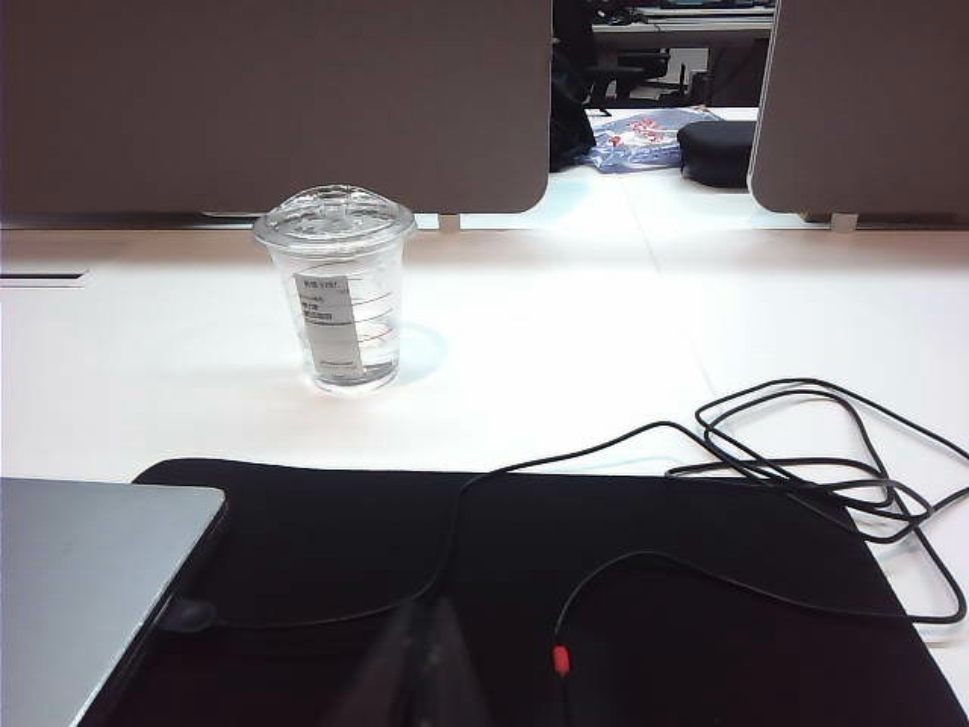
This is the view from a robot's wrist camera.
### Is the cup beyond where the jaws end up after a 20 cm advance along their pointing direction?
yes

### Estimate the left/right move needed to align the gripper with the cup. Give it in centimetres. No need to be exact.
Close to 9 cm to the left.

